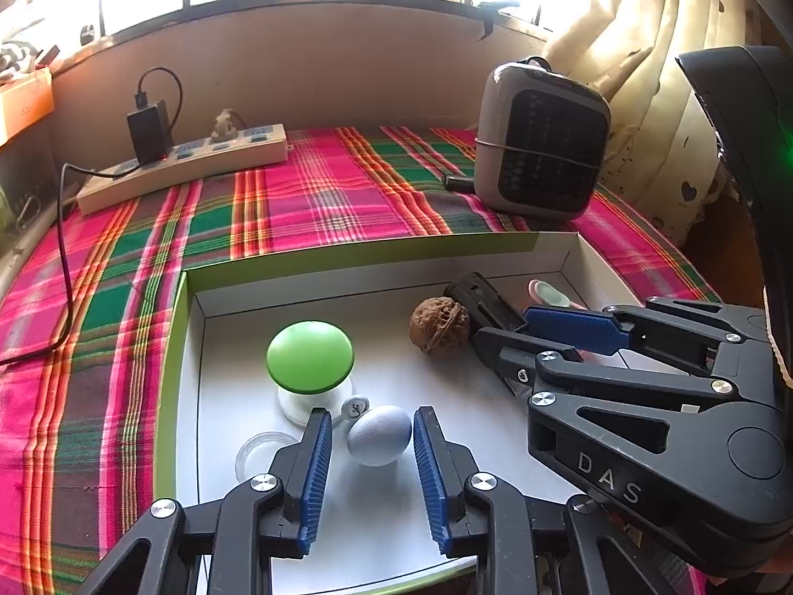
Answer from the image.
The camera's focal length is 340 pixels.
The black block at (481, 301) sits 0.16m from the camera.
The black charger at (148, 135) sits 0.26m from the camera.
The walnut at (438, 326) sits 0.15m from the camera.
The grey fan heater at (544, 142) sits 0.21m from the camera.
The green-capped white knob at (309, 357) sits 0.12m from the camera.
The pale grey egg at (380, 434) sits 0.11m from the camera.
